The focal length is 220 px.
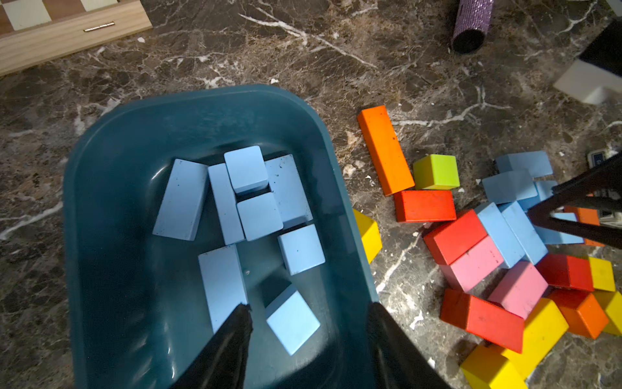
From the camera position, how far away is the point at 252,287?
0.187 meters

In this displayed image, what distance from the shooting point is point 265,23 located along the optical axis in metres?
0.252

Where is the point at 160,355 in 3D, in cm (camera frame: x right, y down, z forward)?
(-10.6, 11.5, 16.0)

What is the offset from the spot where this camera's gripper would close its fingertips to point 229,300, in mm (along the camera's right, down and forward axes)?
(-59, 31, 73)

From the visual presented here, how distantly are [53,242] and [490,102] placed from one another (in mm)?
486

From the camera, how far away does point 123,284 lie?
0.145m

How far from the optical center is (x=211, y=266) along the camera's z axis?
17.1 cm

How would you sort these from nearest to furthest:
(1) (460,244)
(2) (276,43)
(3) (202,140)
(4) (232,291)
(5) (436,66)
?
(4) (232,291)
(3) (202,140)
(1) (460,244)
(2) (276,43)
(5) (436,66)

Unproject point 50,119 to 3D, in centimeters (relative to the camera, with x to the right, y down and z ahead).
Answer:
(-22.3, -5.6, 18.9)

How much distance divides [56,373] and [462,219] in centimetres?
36.0

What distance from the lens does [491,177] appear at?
0.250m

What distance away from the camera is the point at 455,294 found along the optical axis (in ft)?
0.684

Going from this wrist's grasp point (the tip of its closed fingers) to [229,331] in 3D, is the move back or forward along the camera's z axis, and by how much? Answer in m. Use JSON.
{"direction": "back", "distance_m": 0.020}

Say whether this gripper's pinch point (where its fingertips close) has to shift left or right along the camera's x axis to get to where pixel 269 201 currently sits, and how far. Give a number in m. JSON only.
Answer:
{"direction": "left", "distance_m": 0.030}

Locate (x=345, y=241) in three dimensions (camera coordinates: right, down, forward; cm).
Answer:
(2.9, 3.6, 15.9)

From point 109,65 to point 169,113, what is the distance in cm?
12.4

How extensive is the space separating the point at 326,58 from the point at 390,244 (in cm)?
21.0

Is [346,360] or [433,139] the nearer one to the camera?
[346,360]

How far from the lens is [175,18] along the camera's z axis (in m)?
0.232

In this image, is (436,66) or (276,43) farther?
(436,66)

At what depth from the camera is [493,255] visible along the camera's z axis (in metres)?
0.225

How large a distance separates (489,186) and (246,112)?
27.8cm

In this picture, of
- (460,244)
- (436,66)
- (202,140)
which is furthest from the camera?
(436,66)

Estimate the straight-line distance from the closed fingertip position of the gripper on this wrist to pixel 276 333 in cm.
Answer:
8.1

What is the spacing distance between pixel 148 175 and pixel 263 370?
0.582 ft

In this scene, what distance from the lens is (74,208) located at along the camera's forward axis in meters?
0.122

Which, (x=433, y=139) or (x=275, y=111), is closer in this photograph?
(x=275, y=111)
